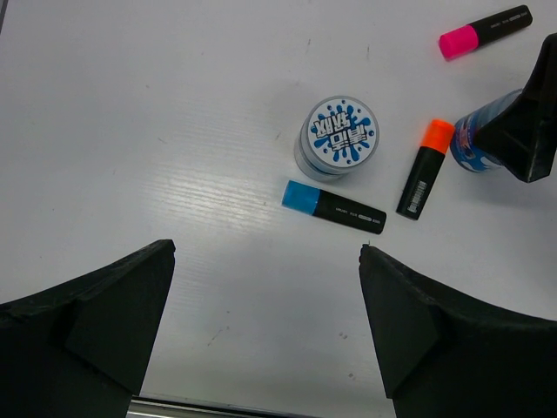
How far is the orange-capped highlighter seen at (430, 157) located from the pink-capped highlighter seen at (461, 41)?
129mm
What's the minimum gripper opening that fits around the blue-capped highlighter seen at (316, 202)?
26mm
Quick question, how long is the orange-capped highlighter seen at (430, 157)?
105mm
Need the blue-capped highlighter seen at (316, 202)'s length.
105mm
